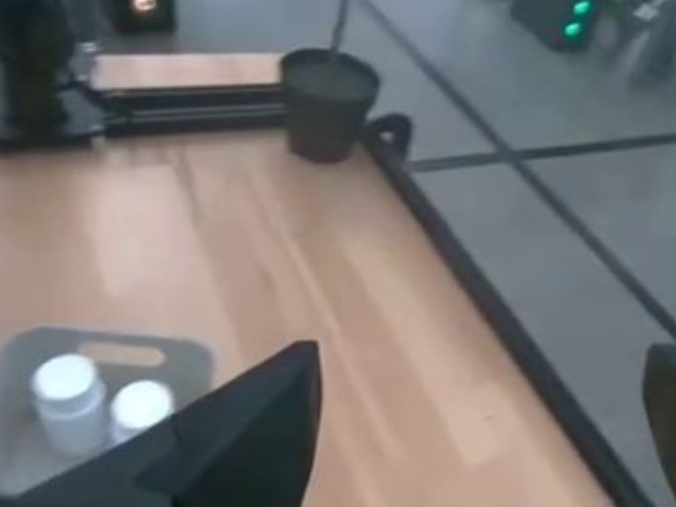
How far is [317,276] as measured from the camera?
648 millimetres

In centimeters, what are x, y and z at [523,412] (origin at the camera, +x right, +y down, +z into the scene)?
(16.9, 14.5, 55.3)

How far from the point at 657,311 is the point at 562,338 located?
0.426m

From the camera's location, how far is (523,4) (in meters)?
3.719

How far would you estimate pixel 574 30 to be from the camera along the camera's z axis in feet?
11.523

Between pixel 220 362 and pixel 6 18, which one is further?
pixel 6 18

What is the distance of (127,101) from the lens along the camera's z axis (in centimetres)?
79.5

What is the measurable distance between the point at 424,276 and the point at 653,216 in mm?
2094

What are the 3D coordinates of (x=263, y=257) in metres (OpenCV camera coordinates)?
(-0.074, 0.005, 0.658)

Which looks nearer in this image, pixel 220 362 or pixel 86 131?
pixel 220 362

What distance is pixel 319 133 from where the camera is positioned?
2.488ft

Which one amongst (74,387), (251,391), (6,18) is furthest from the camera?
(6,18)

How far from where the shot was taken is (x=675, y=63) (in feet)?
11.360

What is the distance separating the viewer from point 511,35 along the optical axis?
3.537 meters

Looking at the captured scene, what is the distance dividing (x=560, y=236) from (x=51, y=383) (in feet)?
6.677

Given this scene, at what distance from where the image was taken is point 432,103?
280.0 cm

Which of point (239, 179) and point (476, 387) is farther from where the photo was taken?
point (239, 179)

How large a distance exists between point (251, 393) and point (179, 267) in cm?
56.4

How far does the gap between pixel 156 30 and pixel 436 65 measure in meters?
1.281

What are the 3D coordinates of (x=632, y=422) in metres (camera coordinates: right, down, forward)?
(0.807, 0.465, 1.622)

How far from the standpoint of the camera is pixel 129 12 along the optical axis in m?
2.642

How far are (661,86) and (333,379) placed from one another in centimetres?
348.9

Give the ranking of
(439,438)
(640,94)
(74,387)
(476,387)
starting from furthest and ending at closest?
(640,94) → (476,387) → (439,438) → (74,387)
